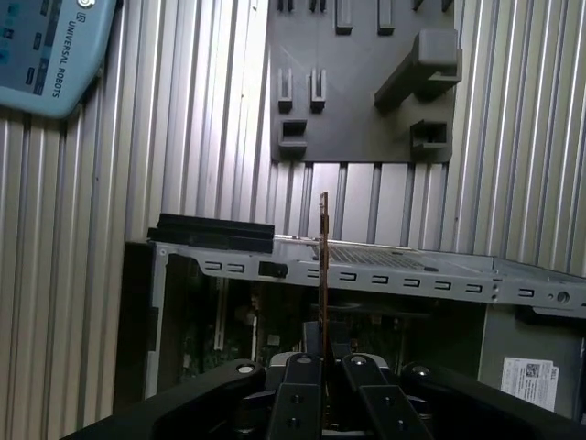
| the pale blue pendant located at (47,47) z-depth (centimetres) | 37.0 |
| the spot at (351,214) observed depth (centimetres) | 41.6 |
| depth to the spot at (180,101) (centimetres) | 40.4 |
